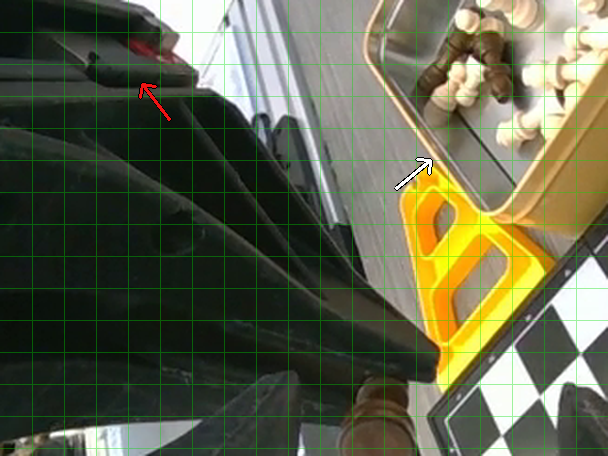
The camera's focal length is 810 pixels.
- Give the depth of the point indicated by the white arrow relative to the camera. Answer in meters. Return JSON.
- {"answer_m": 0.502}
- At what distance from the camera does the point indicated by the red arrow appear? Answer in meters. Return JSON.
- {"answer_m": 0.158}
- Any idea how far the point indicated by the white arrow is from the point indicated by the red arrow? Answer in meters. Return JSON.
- {"answer_m": 0.361}
